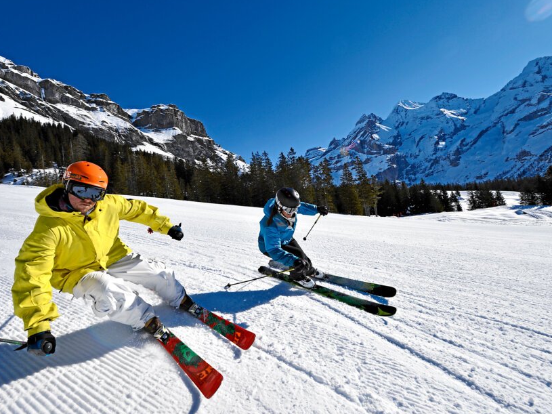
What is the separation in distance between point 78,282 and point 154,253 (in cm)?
325

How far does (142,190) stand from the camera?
51461 mm

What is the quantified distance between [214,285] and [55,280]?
1947 mm

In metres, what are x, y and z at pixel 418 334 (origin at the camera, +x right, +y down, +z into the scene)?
(1.35, 1.22, 2.59)

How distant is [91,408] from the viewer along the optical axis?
1621 mm

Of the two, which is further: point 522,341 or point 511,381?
point 522,341

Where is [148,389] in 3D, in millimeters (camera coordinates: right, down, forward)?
(-897, 1284, 1793)

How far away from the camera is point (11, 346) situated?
216 centimetres

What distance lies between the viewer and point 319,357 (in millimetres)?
2226

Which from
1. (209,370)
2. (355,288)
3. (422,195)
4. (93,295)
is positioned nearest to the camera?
(209,370)

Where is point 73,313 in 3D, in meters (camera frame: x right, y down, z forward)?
(-2.19, 1.15, 2.72)

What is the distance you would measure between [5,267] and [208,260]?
3117 mm

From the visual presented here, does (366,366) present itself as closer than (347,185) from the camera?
Yes

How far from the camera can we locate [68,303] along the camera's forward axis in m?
2.92

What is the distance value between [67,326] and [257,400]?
6.74 ft

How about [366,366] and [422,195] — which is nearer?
[366,366]

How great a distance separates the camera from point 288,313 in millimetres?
3028

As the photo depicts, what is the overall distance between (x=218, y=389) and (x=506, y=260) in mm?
5942

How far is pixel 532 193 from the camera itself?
54572 millimetres

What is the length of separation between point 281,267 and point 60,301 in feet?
10.0

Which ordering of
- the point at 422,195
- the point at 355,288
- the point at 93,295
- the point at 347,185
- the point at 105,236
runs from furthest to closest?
the point at 422,195 → the point at 347,185 → the point at 355,288 → the point at 105,236 → the point at 93,295

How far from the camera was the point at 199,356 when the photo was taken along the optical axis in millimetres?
2148

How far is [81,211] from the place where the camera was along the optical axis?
2429 mm
